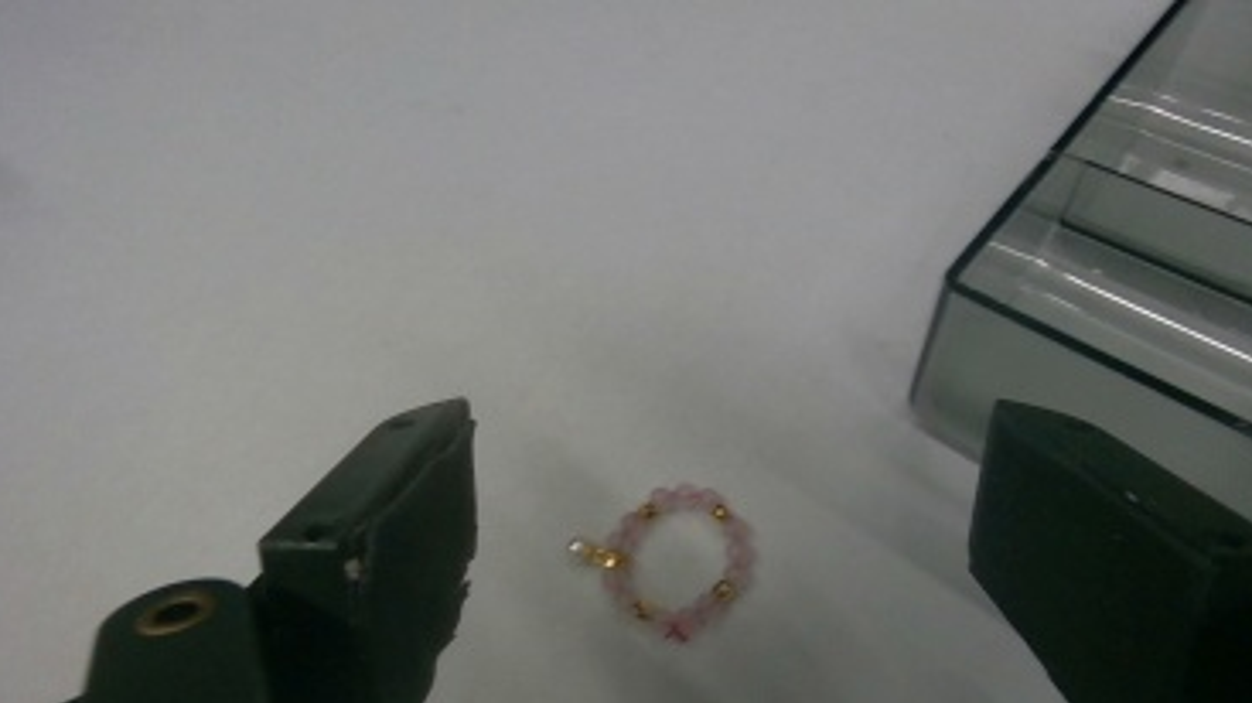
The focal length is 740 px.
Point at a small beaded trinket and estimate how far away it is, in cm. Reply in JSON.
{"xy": [608, 554], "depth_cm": 13.8}
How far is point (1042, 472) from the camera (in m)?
0.081
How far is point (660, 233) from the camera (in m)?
0.181
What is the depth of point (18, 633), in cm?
14.1
